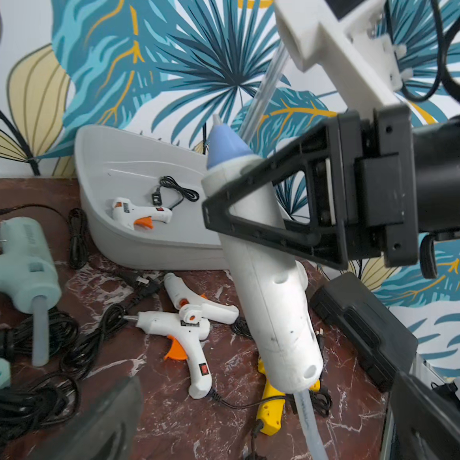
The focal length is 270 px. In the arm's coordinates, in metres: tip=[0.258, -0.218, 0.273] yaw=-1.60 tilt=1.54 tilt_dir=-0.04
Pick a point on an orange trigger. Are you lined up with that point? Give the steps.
Orange trigger: at (176, 354)
Where the gripper would land, going straight down: below the image
Offset right in the image ≈ 0.003 m
Offset up in the image ≈ 0.184 m
Image right, in the arm's axes = (cos(yaw), sin(yaw)) = (cos(-1.60), sin(-1.60)) = (-0.029, -1.000)
Image up, in the arm's axes = (-sin(yaw), cos(yaw)) = (1.000, -0.029)
Move = offset right × image right + offset up × image up = 0.003 × (-0.029, -1.000) + 0.184 × (1.000, -0.029) = (0.184, -0.008) m
Goal = tip + move = (0.258, -0.218) + (0.184, -0.008) = (0.442, -0.226) m
Distance to move = √(0.184² + (-0.008)²) = 0.184 m
Lined up (within 0.02 m)? 0.184 ≥ 0.02, so no
